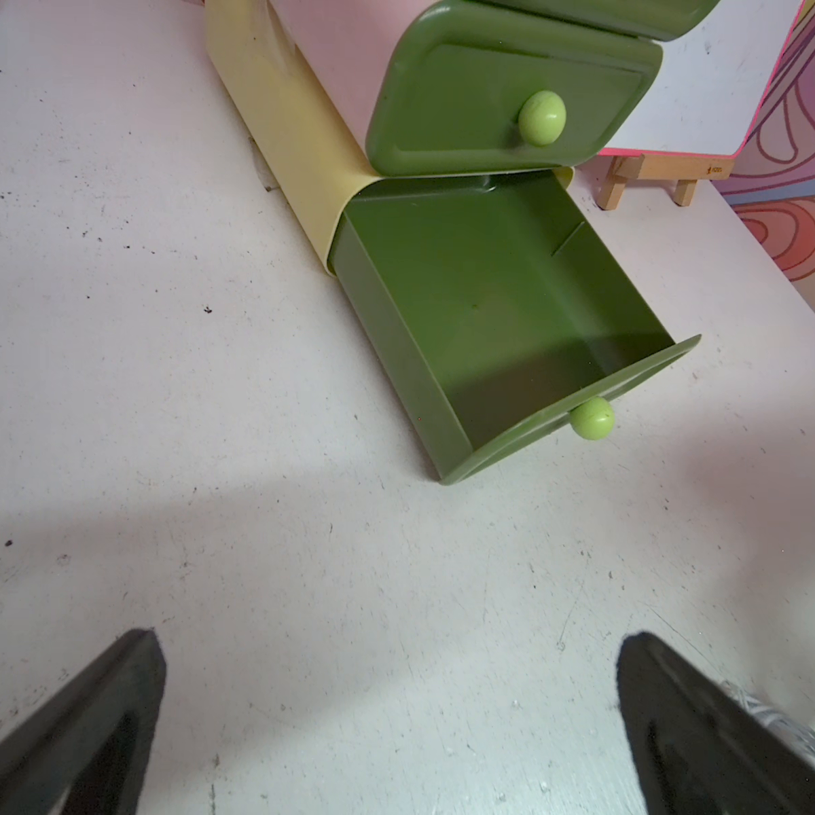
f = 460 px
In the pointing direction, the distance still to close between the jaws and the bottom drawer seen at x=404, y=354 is 0.150 m.
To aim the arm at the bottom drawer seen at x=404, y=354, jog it 0.002 m to the right and 0.004 m up.
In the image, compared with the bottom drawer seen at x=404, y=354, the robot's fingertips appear lower.
